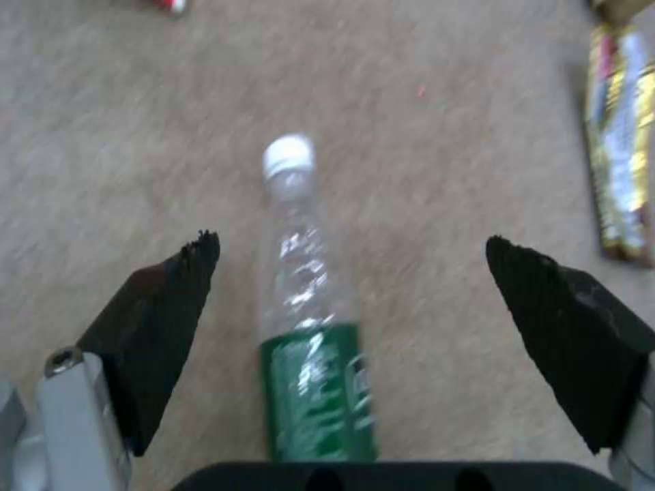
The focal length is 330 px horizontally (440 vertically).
Estimate how far from the lens point x=584, y=48 is. Roughly is fine.
Approximately 39 cm
What depth would a depth sensor at the camera report for the bottle seen at x=310, y=327? Roughly is fine.
Approximately 17 cm
What's the camera's distance to point x=606, y=121? Roughly is fine.
Approximately 36 cm
